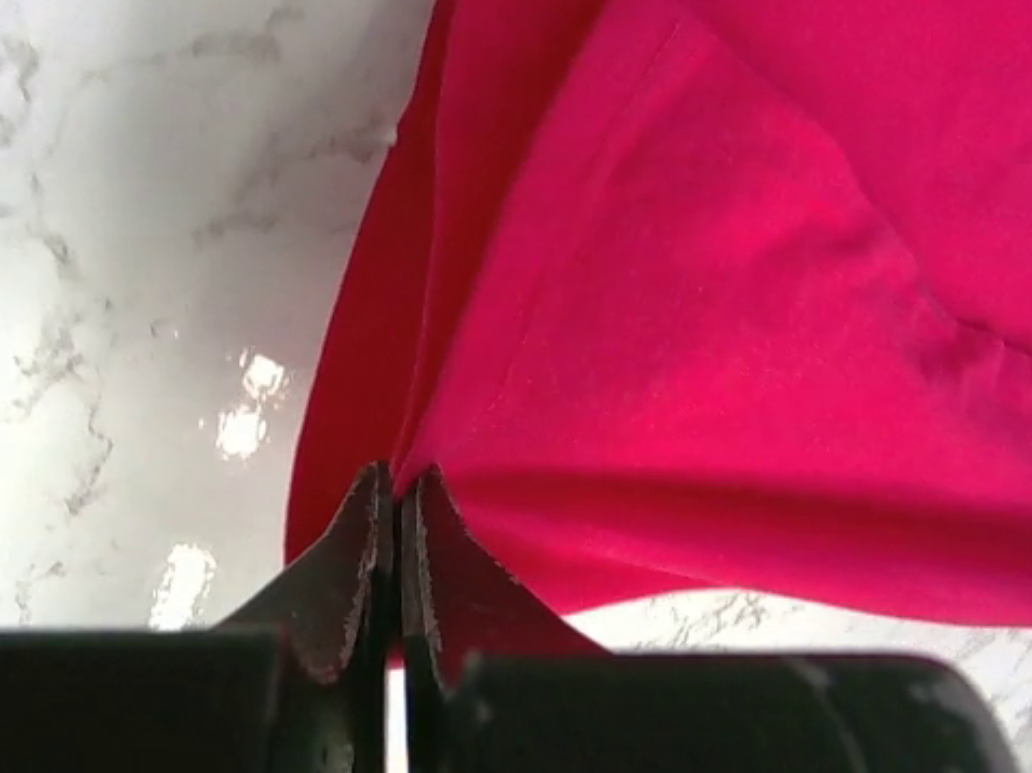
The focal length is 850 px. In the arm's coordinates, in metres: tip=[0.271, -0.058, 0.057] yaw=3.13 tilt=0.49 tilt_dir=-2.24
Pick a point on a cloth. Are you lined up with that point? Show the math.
Cloth: at (713, 288)
Where the gripper would land: (333, 364)
Error right in the picture ≈ 0.109 m
Error up in the picture ≈ -0.001 m
Picture right, in the arm's axes = (cos(yaw), sin(yaw)) = (cos(3.13), sin(3.13)) = (-1.000, 0.012)
Picture up, in the arm's axes = (-sin(yaw), cos(yaw)) = (-0.012, -1.000)
Move = error right · picture right + error up · picture up = 0.109 · (-1.000, 0.012) + (-0.001) · (-0.012, -1.000) = (-0.109, 0.002) m
Goal = tip + move = (0.271, -0.058) + (-0.109, 0.002) = (0.162, -0.056) m
Distance to move = √((-0.109)² + 0.002²) = 0.109 m
Lined up (within 0.02 m)? 0.109 ≥ 0.02, so no
